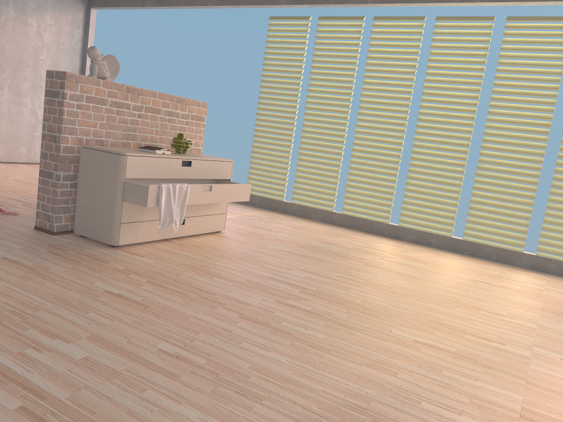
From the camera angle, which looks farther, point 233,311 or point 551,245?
point 551,245

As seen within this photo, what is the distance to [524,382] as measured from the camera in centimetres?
198

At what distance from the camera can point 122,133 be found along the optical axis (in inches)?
139

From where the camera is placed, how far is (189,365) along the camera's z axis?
5.64ft

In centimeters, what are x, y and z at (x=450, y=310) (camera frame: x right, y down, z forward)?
(98, 57, 282)

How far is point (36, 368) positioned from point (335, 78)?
175 inches

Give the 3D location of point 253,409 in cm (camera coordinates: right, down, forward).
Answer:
(-9, 61, 150)

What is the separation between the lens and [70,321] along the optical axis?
194 cm

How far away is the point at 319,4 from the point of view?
17.4 ft

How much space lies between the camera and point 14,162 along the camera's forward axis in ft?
21.8

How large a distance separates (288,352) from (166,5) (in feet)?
18.8

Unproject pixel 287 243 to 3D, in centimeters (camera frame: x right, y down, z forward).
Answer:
(5, 27, 403)

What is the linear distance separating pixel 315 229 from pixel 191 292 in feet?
8.31

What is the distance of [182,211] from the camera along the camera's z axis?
324cm

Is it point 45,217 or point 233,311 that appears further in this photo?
point 45,217

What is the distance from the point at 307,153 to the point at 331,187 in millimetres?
495

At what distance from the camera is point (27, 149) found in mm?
6784

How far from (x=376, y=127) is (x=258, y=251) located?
2.22 metres

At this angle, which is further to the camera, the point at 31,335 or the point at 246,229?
the point at 246,229

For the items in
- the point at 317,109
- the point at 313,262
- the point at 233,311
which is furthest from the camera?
the point at 317,109

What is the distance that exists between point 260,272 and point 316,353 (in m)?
1.12

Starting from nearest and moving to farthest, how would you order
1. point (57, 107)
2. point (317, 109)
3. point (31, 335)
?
point (31, 335), point (57, 107), point (317, 109)

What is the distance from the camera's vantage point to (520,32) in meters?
4.38
